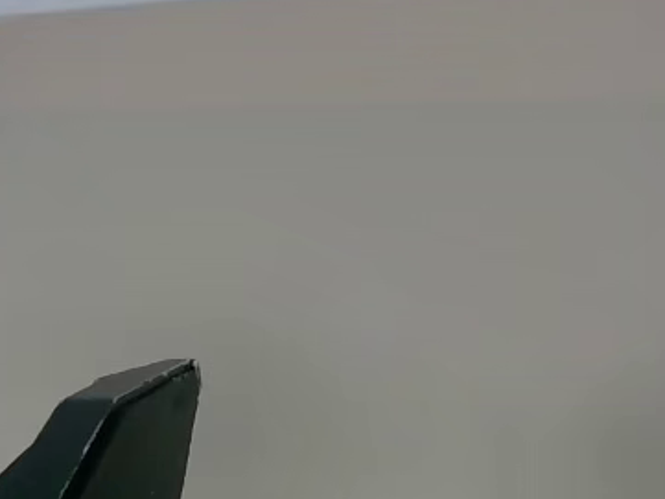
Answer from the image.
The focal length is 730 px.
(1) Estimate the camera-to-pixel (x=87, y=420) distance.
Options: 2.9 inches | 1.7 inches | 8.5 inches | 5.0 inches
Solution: 2.9 inches
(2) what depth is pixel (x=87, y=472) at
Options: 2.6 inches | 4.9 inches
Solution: 2.6 inches
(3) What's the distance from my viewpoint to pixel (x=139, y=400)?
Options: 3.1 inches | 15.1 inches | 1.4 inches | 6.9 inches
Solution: 3.1 inches
